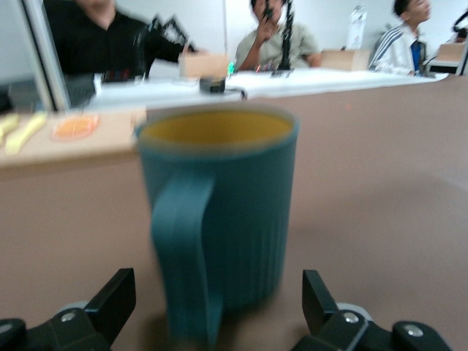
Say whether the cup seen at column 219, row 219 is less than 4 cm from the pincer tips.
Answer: No
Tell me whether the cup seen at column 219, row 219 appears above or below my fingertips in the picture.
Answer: Above
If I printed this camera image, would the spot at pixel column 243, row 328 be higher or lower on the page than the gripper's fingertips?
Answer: Lower
